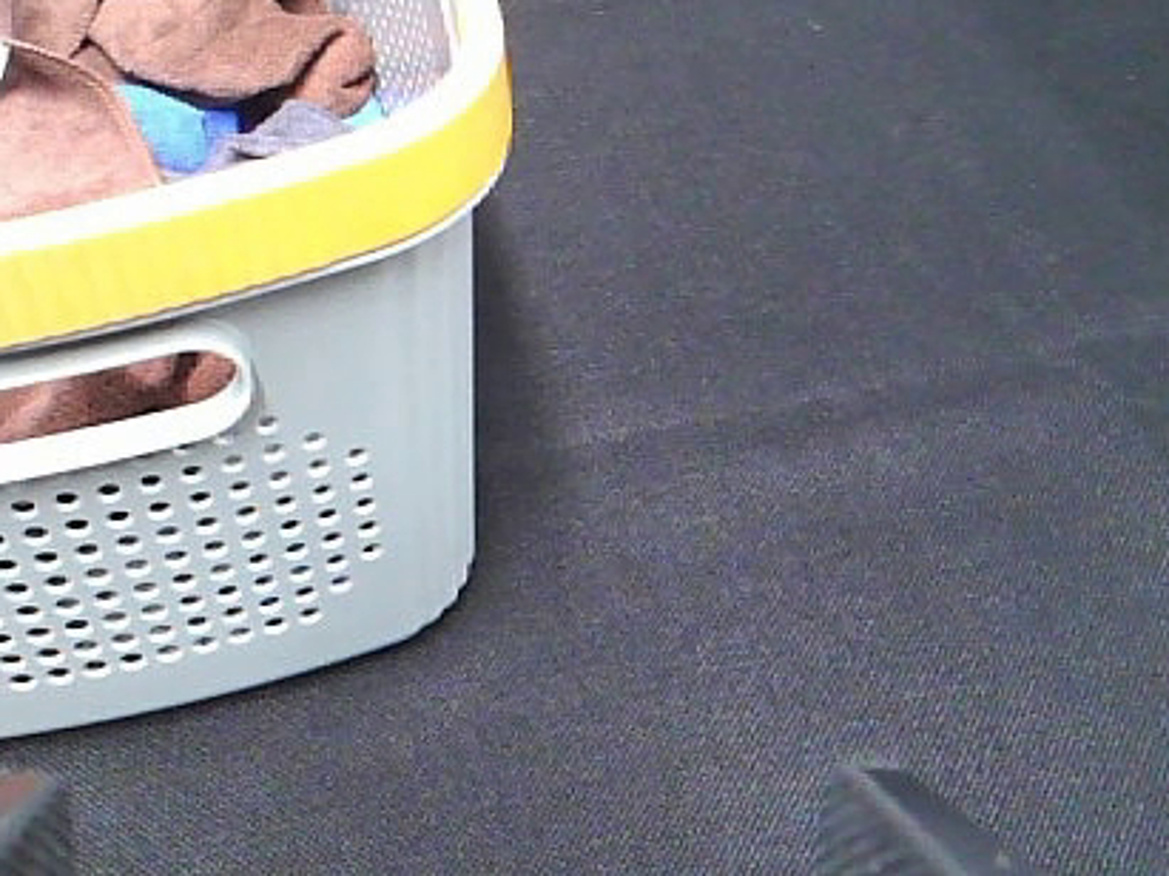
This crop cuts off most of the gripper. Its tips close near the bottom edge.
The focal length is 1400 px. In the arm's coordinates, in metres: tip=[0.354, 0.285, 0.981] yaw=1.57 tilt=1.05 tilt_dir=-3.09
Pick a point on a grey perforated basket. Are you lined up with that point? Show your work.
Grey perforated basket: at (100, 581)
Going straight down, the gripper lands: below the image
Error right in the image ≈ -0.099 m
Error up in the image ≈ 0.166 m
Image right, in the arm's axes = (cos(yaw), sin(yaw)) = (cos(1.57), sin(1.57)) = (0.001, 1.000)
Image up, in the arm's axes = (-sin(yaw), cos(yaw)) = (-1.000, 0.001)
Move = error right × image right + error up × image up = -0.099 × (0.001, 1.000) + 0.166 × (-1.000, 0.001) = (-0.166, -0.099) m
New position = tip + move = (0.354, 0.285) + (-0.166, -0.099) = (0.188, 0.186) m
Distance to move = √((-0.166)² + (-0.099)²) = 0.193 m
Lined up (within 0.02 m)? 0.193 ≥ 0.02, so no
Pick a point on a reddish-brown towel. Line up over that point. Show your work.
Reddish-brown towel: at (4, 52)
Going straight down, the gripper lands: below the image
Error right in the image ≈ -0.151 m
Error up in the image ≈ 0.358 m
Image right, in the arm's axes = (cos(yaw), sin(yaw)) = (cos(1.57), sin(1.57)) = (0.001, 1.000)
Image up, in the arm's axes = (-sin(yaw), cos(yaw)) = (-1.000, 0.001)
Move = error right × image right + error up × image up = -0.151 × (0.001, 1.000) + 0.358 × (-1.000, 0.001) = (-0.358, -0.151) m
New position = tip + move = (0.354, 0.285) + (-0.358, -0.151) = (-0.004, 0.134) m
Distance to move = √((-0.358)² + (-0.151)²) = 0.389 m
Already lined up (within 0.02 m)? 0.389 ≥ 0.02, so no
